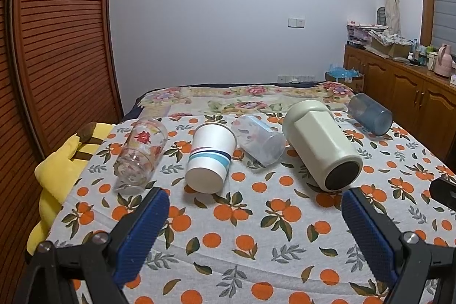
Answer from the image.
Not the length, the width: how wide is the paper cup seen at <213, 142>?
5.3 cm
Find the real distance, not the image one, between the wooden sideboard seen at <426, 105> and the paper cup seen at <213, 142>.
157.2 cm
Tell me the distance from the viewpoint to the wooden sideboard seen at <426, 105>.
126.0 cm
